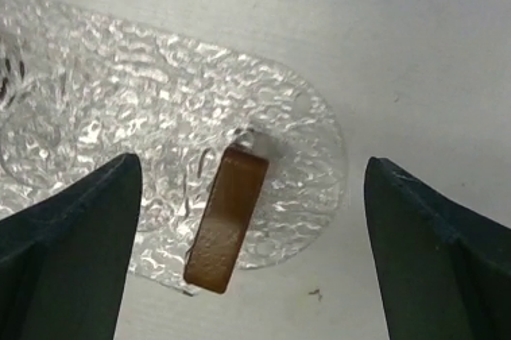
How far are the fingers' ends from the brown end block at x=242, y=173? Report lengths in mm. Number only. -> 63
